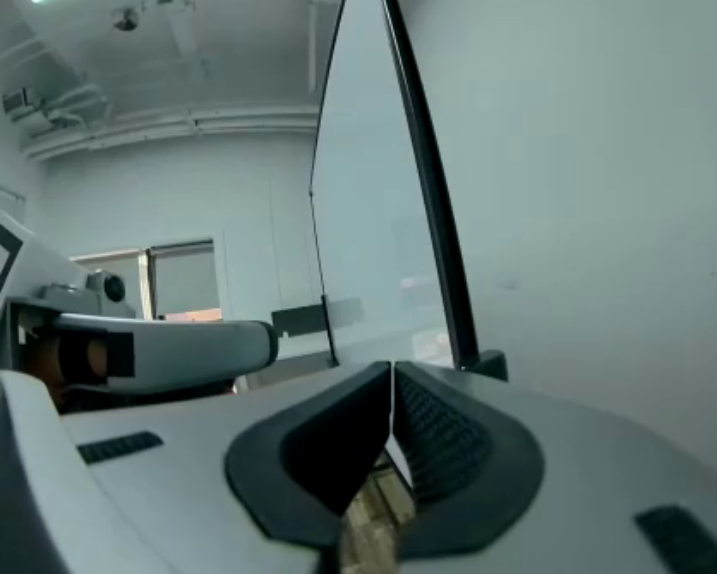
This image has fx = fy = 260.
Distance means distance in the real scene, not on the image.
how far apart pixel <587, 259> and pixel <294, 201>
Around 230.2 centimetres
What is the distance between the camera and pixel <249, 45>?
Around 171.1 centimetres
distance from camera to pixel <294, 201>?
Around 235.0 centimetres
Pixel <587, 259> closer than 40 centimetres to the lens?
No
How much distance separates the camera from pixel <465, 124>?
Around 96.5 centimetres
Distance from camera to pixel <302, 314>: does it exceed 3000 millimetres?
No
